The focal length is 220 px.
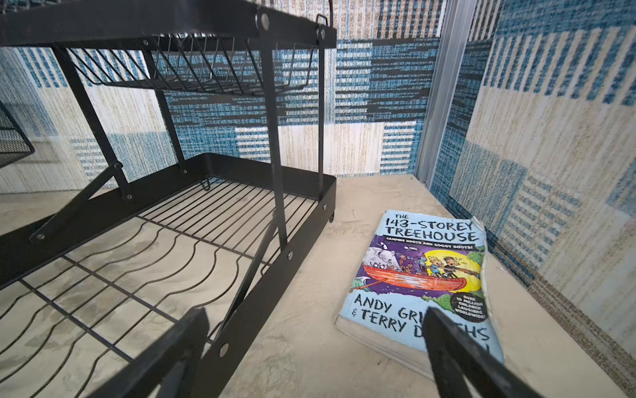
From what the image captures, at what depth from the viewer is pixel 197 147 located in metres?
0.492

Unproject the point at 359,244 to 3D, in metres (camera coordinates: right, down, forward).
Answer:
(0.065, 0.064, 0.324)

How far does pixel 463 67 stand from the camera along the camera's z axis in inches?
15.92

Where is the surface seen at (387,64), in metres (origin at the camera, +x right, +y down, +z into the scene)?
(0.145, -0.243, 0.441)

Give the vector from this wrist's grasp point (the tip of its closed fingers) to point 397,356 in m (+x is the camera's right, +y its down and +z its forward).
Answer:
(0.072, 0.079, 0.100)

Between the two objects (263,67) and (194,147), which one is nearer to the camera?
(263,67)

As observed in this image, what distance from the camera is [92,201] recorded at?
0.332 m

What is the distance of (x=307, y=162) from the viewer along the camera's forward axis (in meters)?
0.518

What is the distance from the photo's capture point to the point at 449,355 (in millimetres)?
80

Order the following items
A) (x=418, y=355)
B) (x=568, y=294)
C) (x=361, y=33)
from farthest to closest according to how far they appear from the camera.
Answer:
(x=361, y=33)
(x=568, y=294)
(x=418, y=355)

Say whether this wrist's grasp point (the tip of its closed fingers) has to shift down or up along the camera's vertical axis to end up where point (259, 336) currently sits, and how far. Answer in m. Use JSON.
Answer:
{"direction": "down", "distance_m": 0.077}

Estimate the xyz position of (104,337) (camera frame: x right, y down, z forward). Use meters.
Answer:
(-0.205, 0.128, 0.218)

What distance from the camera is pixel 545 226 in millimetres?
278

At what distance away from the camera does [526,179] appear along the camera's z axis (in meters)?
0.298

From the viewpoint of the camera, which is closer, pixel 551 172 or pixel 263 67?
pixel 263 67

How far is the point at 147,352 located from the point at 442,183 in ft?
1.755

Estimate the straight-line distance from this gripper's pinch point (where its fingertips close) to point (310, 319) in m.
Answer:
0.154

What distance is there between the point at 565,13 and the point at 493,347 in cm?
33.4

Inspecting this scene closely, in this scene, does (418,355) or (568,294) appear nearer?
(418,355)

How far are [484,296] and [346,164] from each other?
14.36 inches

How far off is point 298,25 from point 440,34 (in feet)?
1.246

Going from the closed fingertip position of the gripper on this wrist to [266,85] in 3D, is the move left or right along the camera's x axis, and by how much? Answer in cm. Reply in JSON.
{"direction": "left", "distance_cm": 3.4}

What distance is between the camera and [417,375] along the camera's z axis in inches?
7.56

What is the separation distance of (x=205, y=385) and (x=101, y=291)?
0.668 feet

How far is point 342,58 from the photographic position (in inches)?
17.05

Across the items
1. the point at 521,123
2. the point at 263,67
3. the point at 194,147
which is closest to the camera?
the point at 263,67

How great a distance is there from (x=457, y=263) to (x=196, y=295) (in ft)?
0.985
